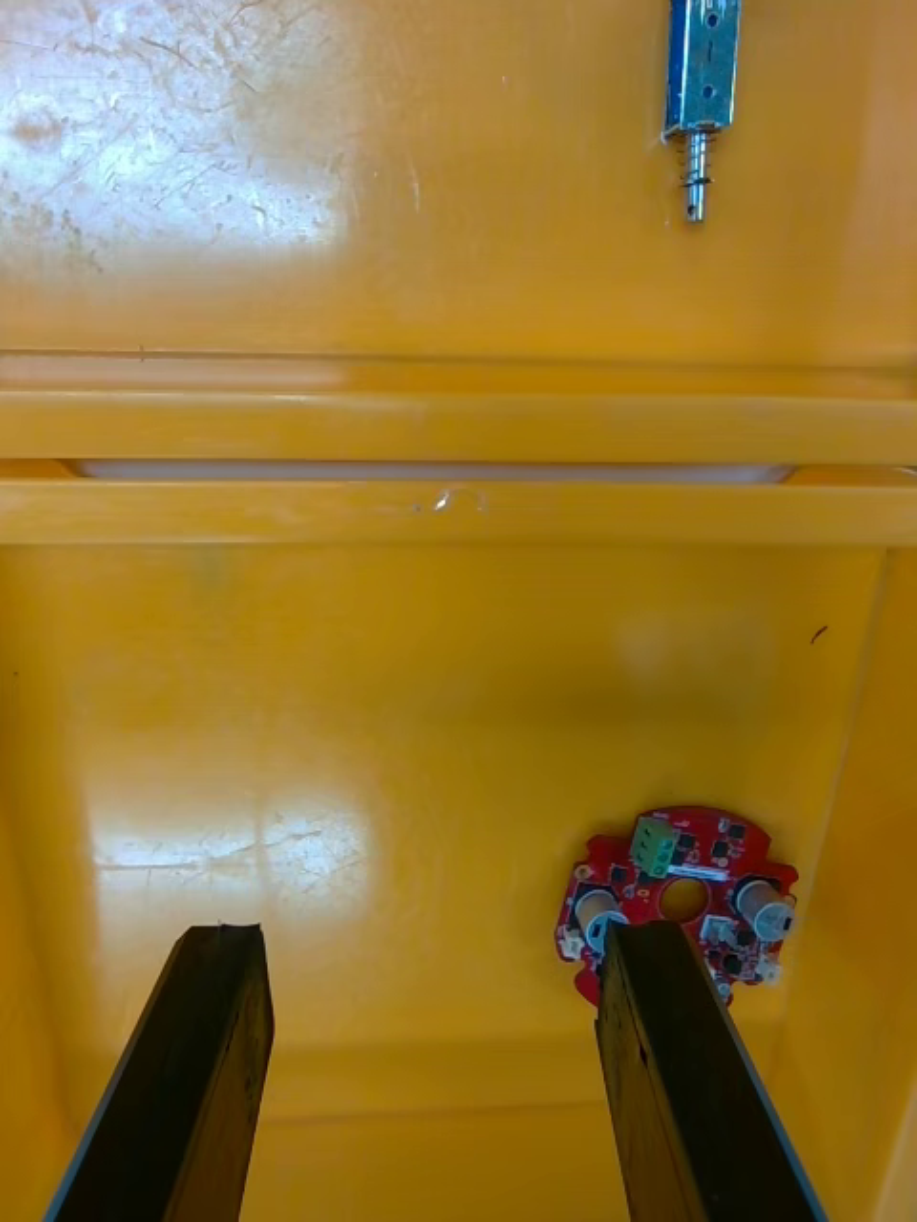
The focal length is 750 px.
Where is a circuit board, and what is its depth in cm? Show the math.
Location: (740, 913)
Edge pixels: (562, 907), (793, 903)
Apparent size = √((793 - 562)² + (907 - 903)²) = 231 px
Actual size ≈ 8.4 cm
Distance = focal length · actual size / apparent size = 750 · 8.4 / 231 = 27.3 cm
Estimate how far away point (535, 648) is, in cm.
25.0
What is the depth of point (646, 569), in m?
0.244
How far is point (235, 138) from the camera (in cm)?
19.7
